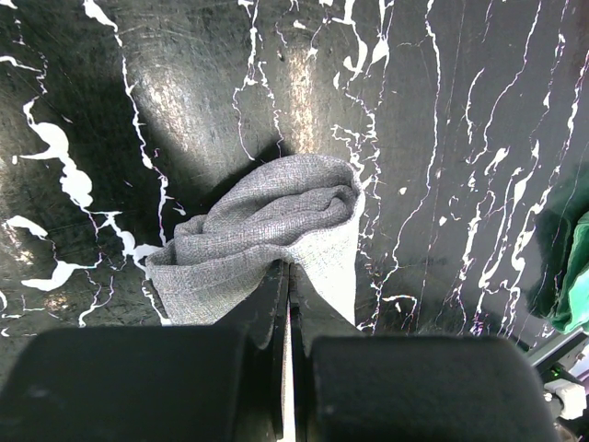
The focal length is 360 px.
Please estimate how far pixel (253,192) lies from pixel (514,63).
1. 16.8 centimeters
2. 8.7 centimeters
1.
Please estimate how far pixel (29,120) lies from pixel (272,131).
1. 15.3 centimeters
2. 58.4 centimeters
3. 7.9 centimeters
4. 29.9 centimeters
3.
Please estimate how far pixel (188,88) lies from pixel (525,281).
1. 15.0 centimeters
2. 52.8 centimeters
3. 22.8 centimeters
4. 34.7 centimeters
4.
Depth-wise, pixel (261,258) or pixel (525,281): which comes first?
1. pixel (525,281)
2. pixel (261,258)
2.
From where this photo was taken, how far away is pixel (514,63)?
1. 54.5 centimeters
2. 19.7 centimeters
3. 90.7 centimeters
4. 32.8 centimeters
2.
